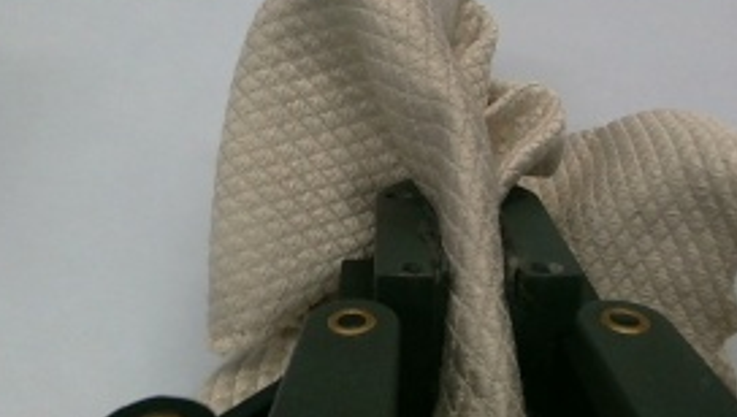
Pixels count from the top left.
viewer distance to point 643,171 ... 0.099 meters
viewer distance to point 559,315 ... 0.077 meters
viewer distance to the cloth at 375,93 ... 0.096 meters
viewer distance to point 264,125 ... 0.102 meters
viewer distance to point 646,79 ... 0.156 meters
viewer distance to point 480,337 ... 0.079 meters
